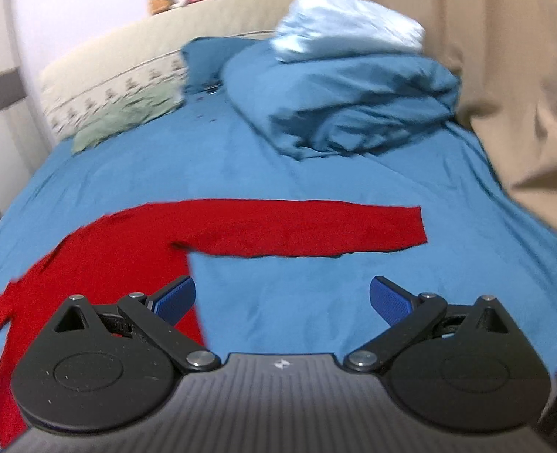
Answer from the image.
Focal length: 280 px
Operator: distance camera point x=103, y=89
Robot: about 1230 millimetres
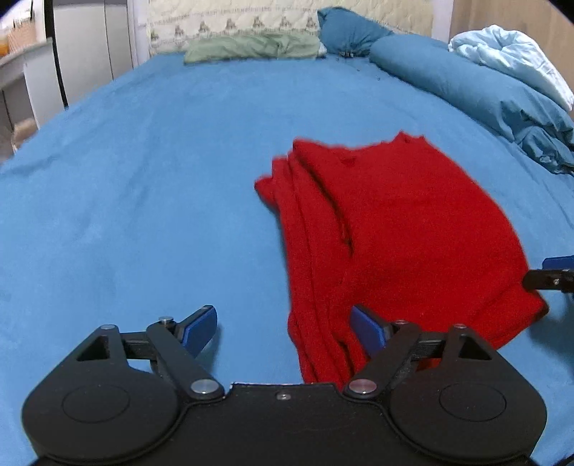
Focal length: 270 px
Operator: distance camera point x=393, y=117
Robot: about 424 millimetres
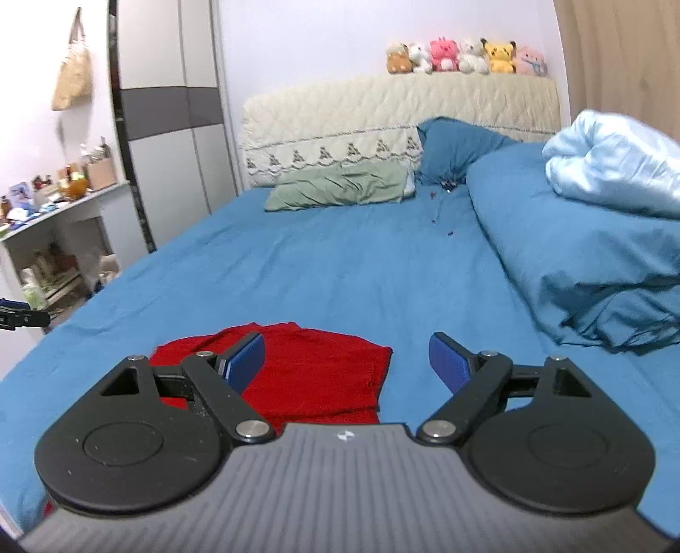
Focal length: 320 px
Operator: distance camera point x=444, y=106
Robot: about 1339 millimetres
